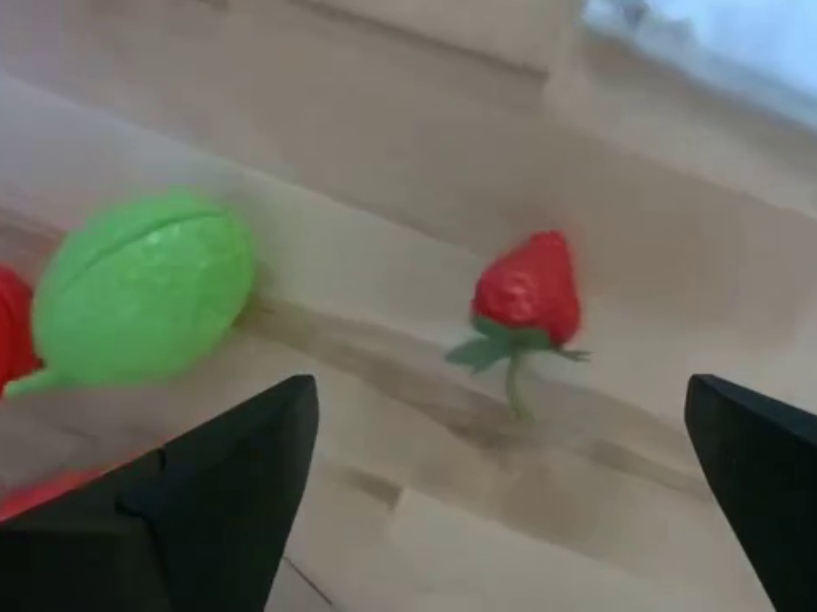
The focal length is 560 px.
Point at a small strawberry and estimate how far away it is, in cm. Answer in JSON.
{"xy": [523, 293], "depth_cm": 14.8}
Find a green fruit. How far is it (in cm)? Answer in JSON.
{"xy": [138, 291], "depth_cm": 14.8}
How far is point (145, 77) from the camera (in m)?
0.178
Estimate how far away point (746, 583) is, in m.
0.188
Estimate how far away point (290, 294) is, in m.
0.188
